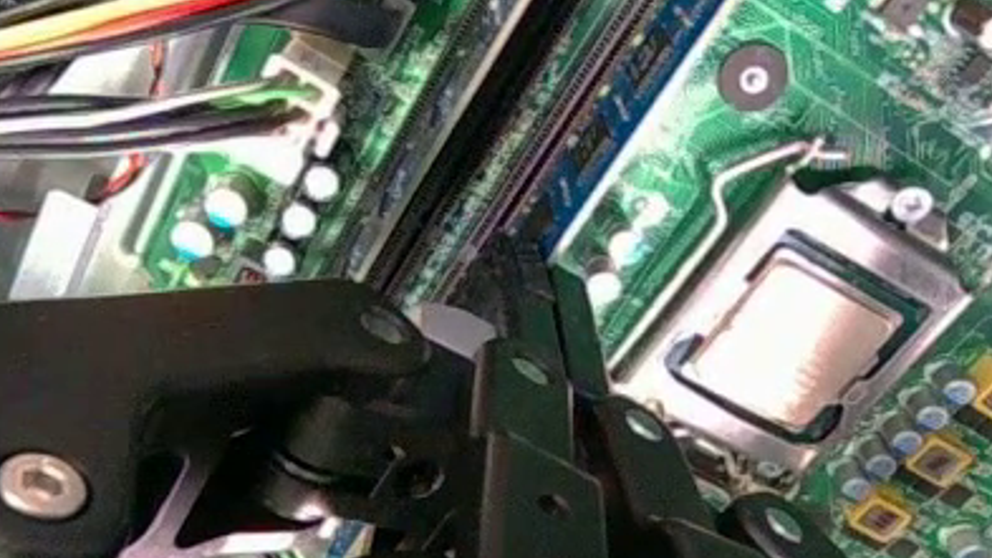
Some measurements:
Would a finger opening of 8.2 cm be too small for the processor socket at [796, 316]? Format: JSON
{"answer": false}
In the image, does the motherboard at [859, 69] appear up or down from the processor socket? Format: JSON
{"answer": "up"}
